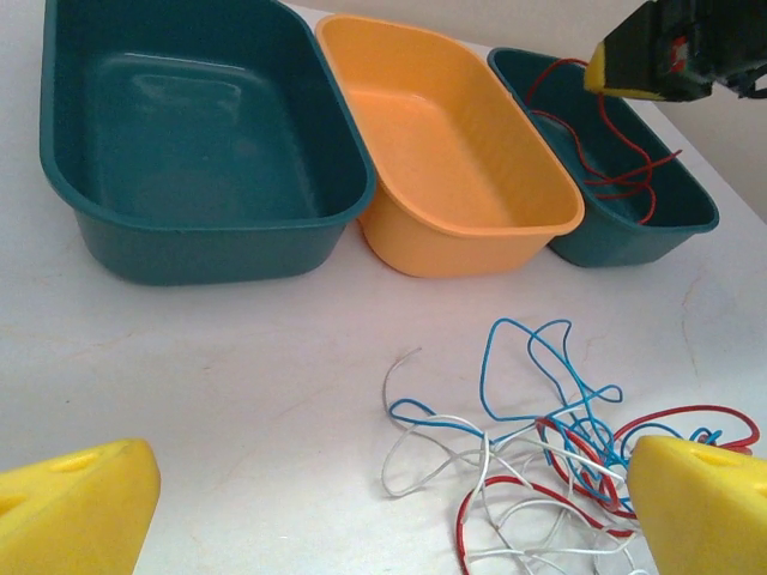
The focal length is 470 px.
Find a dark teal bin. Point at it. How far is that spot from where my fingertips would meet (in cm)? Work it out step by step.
Where the fingertips would meet: at (392, 462), depth ≈ 9.4 cm
Dark teal bin: at (204, 150), depth ≈ 33.0 cm
Ahead = object depth - fingertip depth = 33.0 - 9.4 = 23.6 cm
Right of the fingertips ≈ -12.8 cm
Down from the fingertips ≈ -13.1 cm
Total distance = √(ahead² + right² + down²) = √(23.6² + (-12.8)² + (-13.1)²) = 29.9 cm
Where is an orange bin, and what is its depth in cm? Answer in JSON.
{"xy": [475, 192], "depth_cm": 41.0}
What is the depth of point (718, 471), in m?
0.074
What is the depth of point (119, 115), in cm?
32.0
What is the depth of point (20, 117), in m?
0.295
